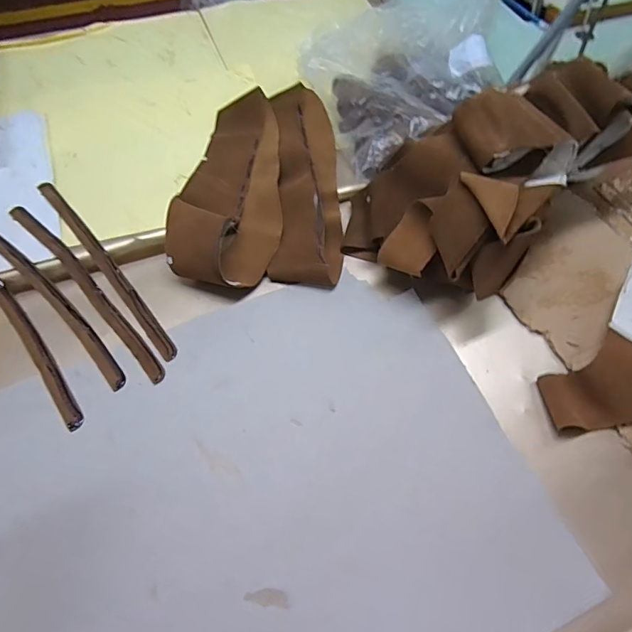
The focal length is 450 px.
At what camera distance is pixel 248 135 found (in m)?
0.656

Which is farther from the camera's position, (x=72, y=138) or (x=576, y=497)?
(x=72, y=138)

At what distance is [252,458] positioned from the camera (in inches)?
17.03

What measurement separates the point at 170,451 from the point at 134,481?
4.1 cm

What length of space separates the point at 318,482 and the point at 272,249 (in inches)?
10.85

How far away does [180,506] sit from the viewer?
1.345ft

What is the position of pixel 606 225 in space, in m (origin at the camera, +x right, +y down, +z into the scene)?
(0.363, -0.113, 0.565)

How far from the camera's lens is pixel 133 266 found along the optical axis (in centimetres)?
54.6

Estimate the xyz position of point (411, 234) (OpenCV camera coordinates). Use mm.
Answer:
(104, -89, 487)

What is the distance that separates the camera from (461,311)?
1.728 feet

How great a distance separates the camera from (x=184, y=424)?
44.7cm

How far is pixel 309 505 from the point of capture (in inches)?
16.27

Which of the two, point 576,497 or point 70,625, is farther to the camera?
point 576,497

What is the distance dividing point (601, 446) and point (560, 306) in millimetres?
159

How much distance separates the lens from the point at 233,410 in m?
0.455

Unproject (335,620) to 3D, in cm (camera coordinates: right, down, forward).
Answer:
(1.6, 25.1, 37.2)

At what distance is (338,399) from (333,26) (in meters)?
0.609

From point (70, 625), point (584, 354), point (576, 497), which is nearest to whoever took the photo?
point (70, 625)

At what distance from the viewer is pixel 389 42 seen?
68.5 cm

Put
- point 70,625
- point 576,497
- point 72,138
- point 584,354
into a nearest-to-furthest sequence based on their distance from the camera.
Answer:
point 70,625
point 576,497
point 584,354
point 72,138

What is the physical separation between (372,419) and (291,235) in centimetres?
24.4

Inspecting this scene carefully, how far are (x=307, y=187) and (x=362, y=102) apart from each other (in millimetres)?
161
